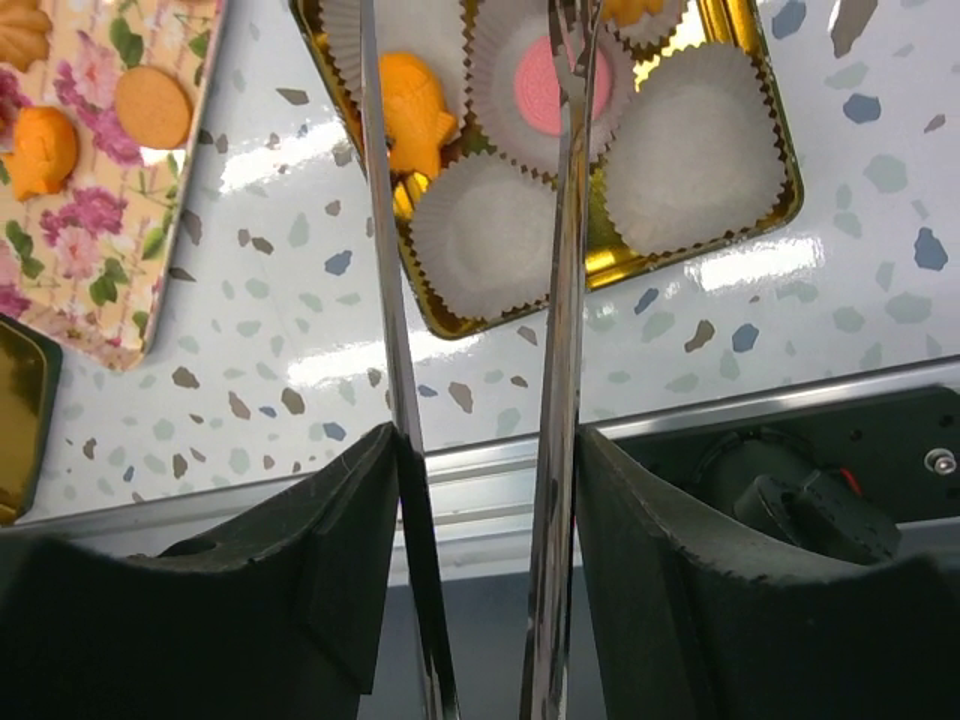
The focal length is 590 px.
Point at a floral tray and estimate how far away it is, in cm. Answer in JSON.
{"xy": [84, 251], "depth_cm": 36.2}
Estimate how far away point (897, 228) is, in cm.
27.1
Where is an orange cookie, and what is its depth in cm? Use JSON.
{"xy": [152, 104], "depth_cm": 31.5}
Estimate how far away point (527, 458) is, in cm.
34.9
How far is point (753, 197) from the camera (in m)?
0.264
